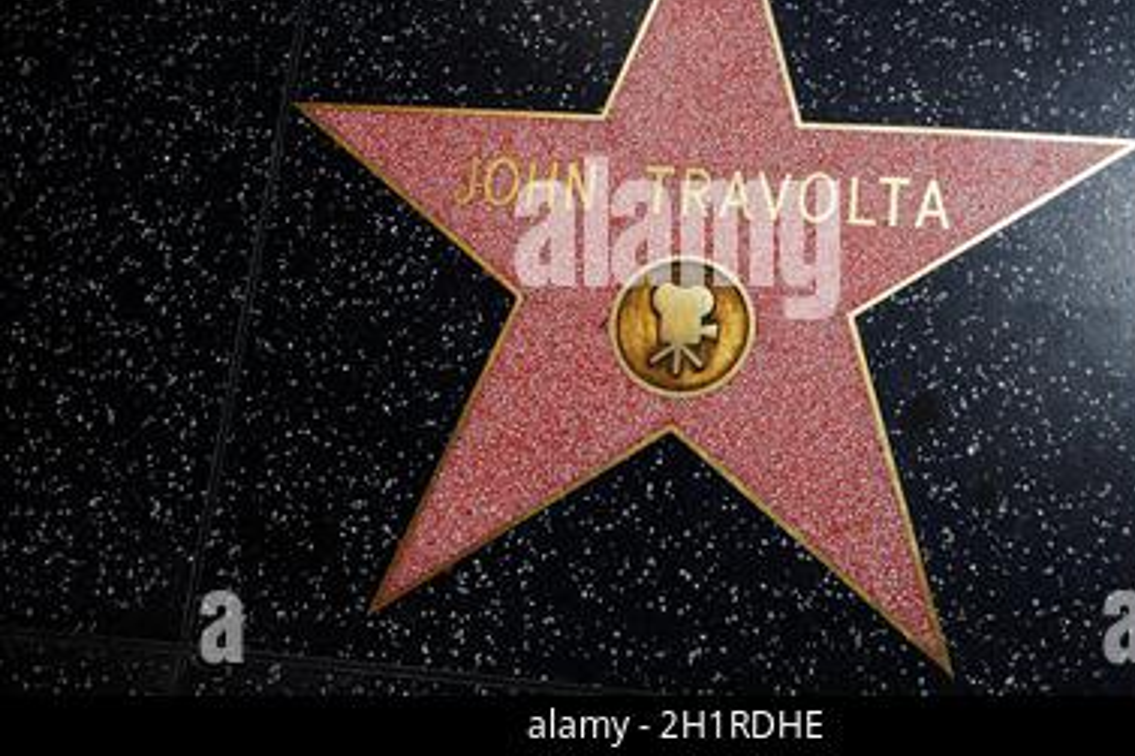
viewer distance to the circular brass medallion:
1.88 meters
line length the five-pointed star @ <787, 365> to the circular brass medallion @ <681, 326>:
0.12 meters
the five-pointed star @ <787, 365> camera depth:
1.88 meters
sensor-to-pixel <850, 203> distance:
1.89 meters
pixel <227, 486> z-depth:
1.93 meters
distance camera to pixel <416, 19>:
1.96 meters
